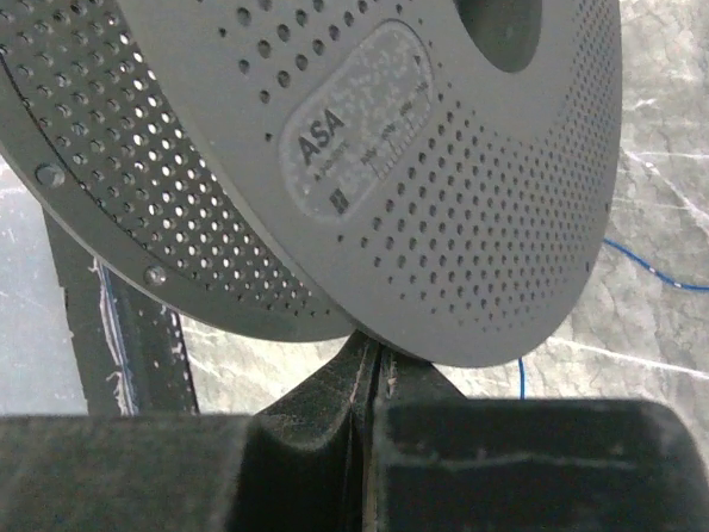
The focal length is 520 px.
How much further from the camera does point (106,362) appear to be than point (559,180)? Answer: 28.6 cm
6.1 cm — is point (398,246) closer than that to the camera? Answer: no
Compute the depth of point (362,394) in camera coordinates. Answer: 8.8 cm
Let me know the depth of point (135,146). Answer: 12.6 cm
